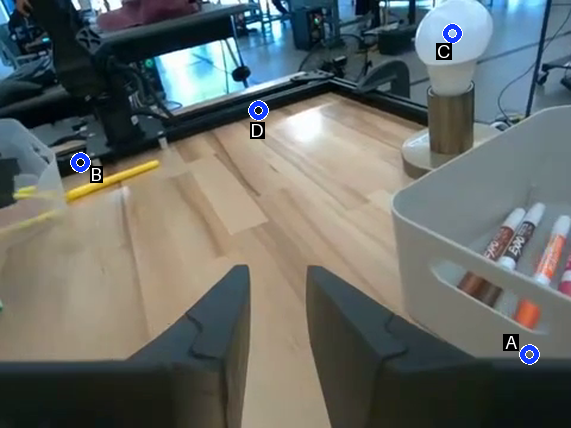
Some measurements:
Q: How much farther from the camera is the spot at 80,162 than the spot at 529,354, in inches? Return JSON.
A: {"result_in": 14.6}
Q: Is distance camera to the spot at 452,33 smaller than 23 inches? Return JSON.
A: {"result": true}
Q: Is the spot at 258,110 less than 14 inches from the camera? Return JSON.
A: {"result": false}
